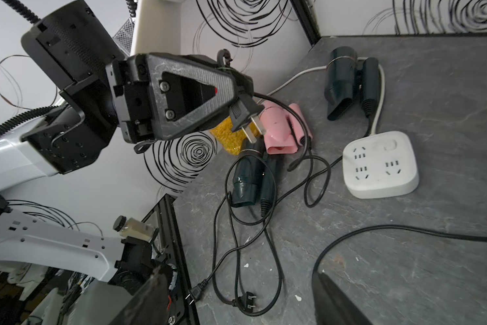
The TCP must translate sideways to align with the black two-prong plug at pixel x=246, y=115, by 0.3 centimeters right.
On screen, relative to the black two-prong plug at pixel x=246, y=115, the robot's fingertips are lower.
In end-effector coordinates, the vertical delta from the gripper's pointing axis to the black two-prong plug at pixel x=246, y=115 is 4.5 centimeters up.
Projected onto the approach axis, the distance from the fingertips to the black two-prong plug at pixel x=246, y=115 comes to 9.1 centimeters.
